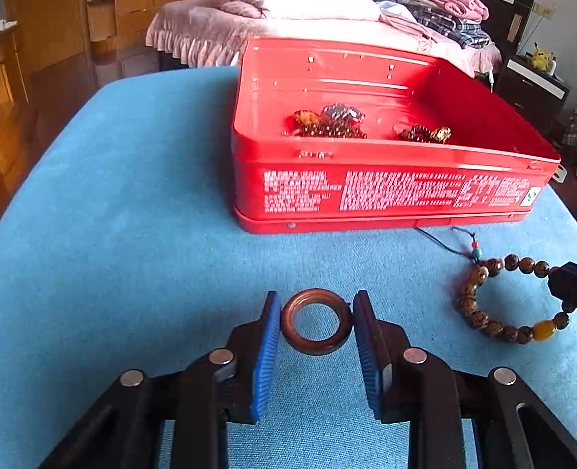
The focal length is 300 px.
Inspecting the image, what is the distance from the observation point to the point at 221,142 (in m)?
0.252

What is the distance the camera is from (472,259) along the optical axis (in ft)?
0.589

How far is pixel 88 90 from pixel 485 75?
2.864 metres

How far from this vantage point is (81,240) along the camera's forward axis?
0.175 m

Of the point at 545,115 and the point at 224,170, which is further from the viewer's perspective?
the point at 545,115

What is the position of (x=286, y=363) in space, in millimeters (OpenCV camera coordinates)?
(-2, 62, 136)

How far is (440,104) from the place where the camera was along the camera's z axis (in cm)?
32.2

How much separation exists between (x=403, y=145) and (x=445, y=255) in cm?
8.4

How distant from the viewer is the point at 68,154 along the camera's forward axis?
24.1cm

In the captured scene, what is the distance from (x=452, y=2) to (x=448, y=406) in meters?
1.872

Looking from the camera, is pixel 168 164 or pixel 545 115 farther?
pixel 545 115

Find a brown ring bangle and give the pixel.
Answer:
[317, 321]

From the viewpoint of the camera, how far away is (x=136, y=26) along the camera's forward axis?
227.6 centimetres

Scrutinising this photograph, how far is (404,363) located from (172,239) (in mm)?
153

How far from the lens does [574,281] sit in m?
0.112

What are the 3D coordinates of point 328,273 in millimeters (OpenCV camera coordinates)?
(23, 22, 171)

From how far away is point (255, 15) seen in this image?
88.5 centimetres

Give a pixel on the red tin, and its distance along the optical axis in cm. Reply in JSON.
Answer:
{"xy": [390, 191], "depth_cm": 16.8}

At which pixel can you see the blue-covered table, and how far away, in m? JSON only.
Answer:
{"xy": [120, 230], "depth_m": 0.183}

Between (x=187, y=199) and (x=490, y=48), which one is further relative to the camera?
(x=490, y=48)
